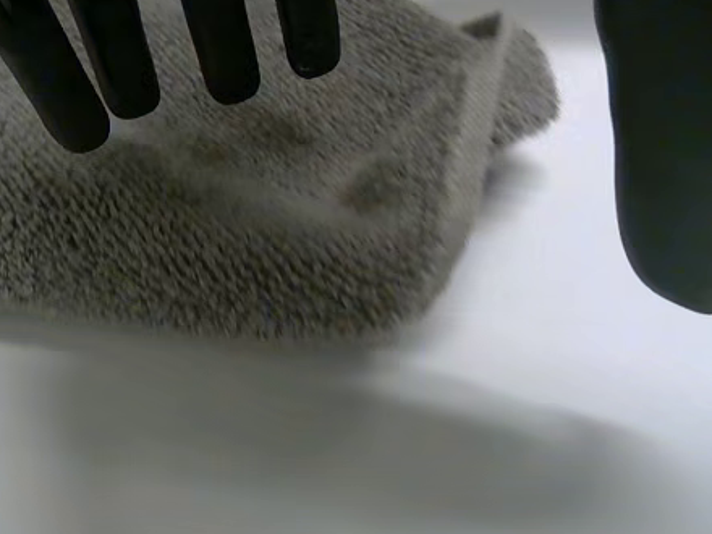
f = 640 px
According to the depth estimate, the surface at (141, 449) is 20.9 centimeters from the camera.
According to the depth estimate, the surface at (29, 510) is 19.5 centimeters from the camera.
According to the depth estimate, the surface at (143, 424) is 21.5 centimeters from the camera.
